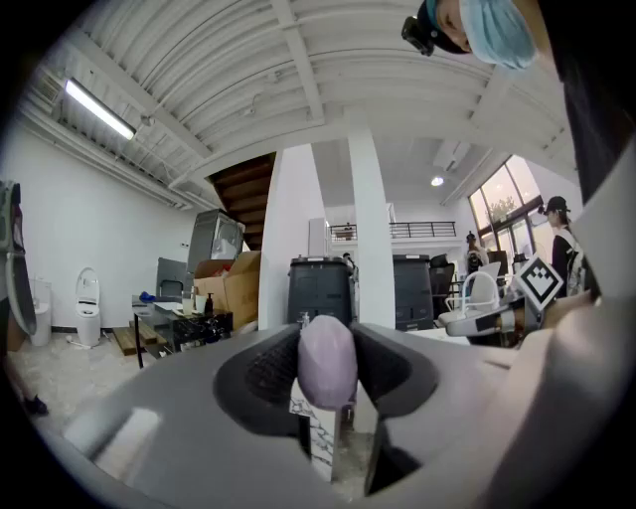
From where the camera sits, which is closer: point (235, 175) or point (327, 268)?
point (327, 268)

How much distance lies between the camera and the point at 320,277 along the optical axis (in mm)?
1228

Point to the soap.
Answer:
[328, 358]

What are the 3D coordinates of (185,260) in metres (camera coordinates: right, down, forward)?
(-2.853, 0.208, 2.524)

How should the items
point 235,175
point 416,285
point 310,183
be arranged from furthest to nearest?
1. point 310,183
2. point 235,175
3. point 416,285

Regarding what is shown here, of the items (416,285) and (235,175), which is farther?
(235,175)

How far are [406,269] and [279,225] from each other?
4.087ft

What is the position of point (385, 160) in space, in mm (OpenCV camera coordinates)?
(2266, -3174, 4510)

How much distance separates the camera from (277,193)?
1436 mm

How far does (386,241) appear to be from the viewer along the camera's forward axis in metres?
0.87

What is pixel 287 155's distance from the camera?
1648 mm

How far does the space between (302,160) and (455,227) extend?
6.92 meters

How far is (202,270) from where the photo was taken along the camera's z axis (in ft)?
3.92

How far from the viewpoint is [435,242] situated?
16.943 feet

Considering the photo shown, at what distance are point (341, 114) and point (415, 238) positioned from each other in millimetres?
5552

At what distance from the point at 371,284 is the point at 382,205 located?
1.710ft

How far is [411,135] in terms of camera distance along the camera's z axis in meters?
1.18

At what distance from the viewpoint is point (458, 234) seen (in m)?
5.05
